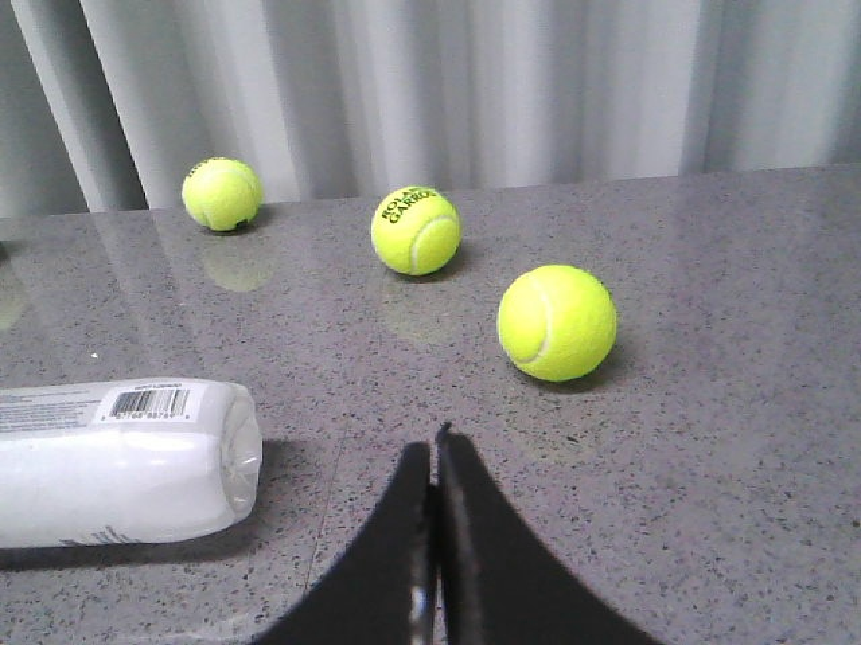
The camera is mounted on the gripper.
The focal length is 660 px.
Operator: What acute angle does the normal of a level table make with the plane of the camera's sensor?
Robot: 33 degrees
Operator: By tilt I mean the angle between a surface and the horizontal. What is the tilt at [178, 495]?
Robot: 76 degrees
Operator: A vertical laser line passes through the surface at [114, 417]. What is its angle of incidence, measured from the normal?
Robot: 22 degrees
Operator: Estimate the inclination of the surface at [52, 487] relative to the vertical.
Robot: 26 degrees
